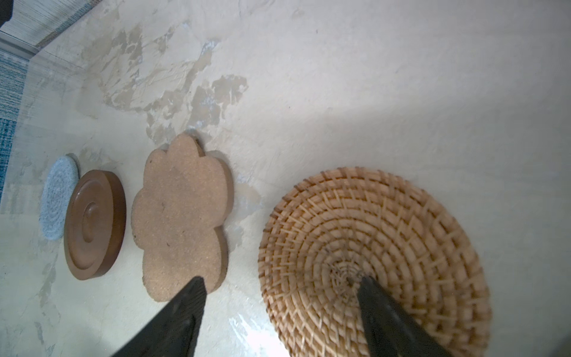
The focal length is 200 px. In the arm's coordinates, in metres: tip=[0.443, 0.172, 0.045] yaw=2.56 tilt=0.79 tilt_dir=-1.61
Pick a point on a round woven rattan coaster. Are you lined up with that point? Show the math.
Round woven rattan coaster: pixel (355, 223)
Going straight down, the gripper lands at: (297, 278)
Offset right in the picture ≈ 0.033 m
Offset up in the picture ≈ 0.029 m
Picture right, in the arm's axes = (cos(yaw), sin(yaw)) = (cos(2.56), sin(2.56)) = (-0.836, 0.549)
Picture up, in the arm's axes = (-sin(yaw), cos(yaw)) = (-0.549, -0.836)
Move = offset right * picture right + offset up * picture up = 0.033 * (-0.836, 0.549) + 0.029 * (-0.549, -0.836) = (-0.044, -0.006) m
New position = tip + move = (0.443, 0.172) + (-0.044, -0.006) = (0.399, 0.166) m
Distance to move = sqrt((-0.044)^2 + (-0.006)^2) = 0.044 m
Lined up (within 0.02 m)? 0.044 >= 0.02, so no
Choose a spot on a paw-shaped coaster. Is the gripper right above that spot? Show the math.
Paw-shaped coaster: pixel (185, 196)
Going straight down, the gripper lands at: (297, 278)
Offset right in the picture ≈ -0.093 m
Offset up in the picture ≈ 0.047 m
Picture right, in the arm's axes = (cos(yaw), sin(yaw)) = (cos(2.56), sin(2.56)) = (-0.836, 0.549)
Picture up, in the arm's axes = (-sin(yaw), cos(yaw)) = (-0.549, -0.836)
Move = offset right * picture right + offset up * picture up = -0.093 * (-0.836, 0.549) + 0.047 * (-0.549, -0.836) = (0.052, -0.090) m
New position = tip + move = (0.443, 0.172) + (0.052, -0.090) = (0.495, 0.082) m
Distance to move = sqrt(0.052^2 + (-0.090)^2) = 0.104 m
Lined up (within 0.02 m)? 0.104 >= 0.02, so no
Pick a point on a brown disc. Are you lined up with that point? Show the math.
Brown disc: pixel (94, 231)
Going straight down, the gripper lands at: (297, 278)
Offset right in the picture ≈ -0.238 m
Offset up in the picture ≈ 0.018 m
Picture right, in the arm's axes = (cos(yaw), sin(yaw)) = (cos(2.56), sin(2.56)) = (-0.836, 0.549)
Picture up, in the arm's axes = (-sin(yaw), cos(yaw)) = (-0.549, -0.836)
Move = offset right * picture right + offset up * picture up = -0.238 * (-0.836, 0.549) + 0.018 * (-0.549, -0.836) = (0.189, -0.146) m
New position = tip + move = (0.443, 0.172) + (0.189, -0.146) = (0.632, 0.026) m
Distance to move = sqrt(0.189^2 + (-0.146)^2) = 0.239 m
Lined up (within 0.02 m)? 0.239 >= 0.02, so no
